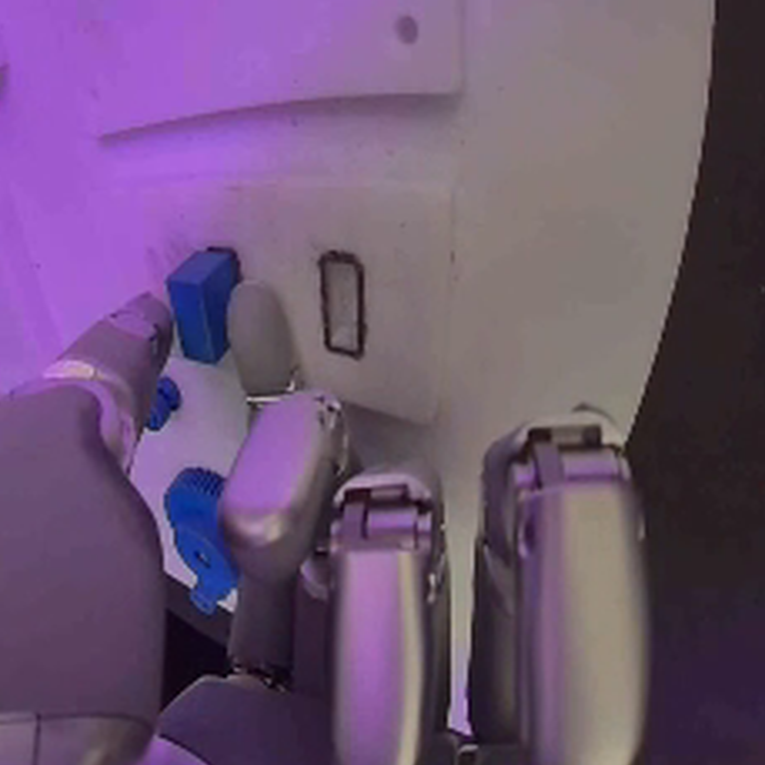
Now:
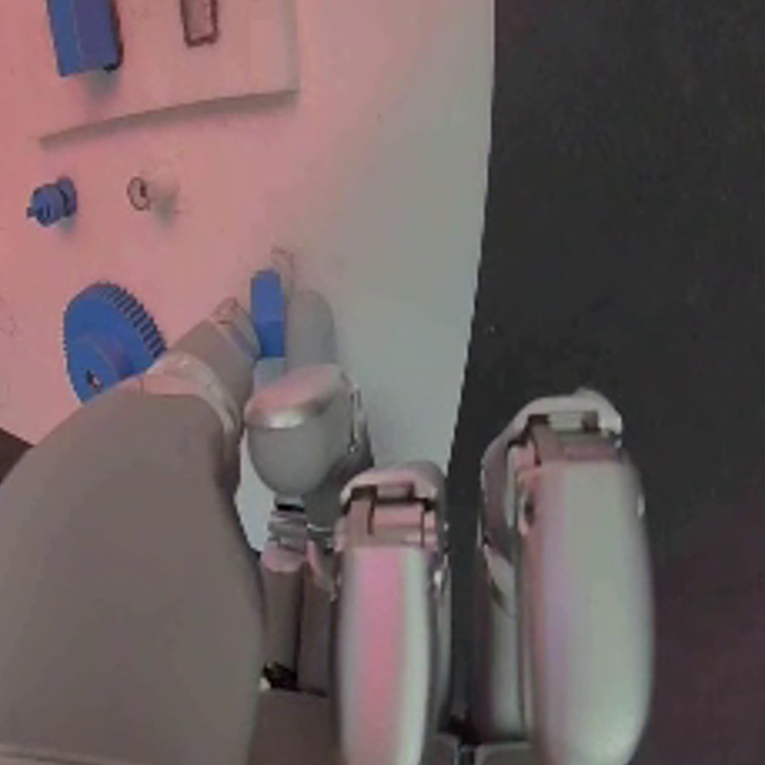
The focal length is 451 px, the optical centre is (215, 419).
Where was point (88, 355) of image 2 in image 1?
[195, 539]
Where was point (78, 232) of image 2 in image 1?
[181, 426]
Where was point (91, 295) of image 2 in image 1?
[201, 493]
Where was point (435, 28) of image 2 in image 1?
[577, 395]
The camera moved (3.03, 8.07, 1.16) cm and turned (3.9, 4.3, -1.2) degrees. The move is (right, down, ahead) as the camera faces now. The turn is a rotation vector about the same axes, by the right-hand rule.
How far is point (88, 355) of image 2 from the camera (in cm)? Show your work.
In image 1: (195, 539)
Lens distortion: too large to triangulate
Depth ≈ 18.4 cm
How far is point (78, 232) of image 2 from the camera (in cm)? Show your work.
In image 1: (181, 426)
Lens distortion: too large to triangulate
Depth ≈ 18.3 cm
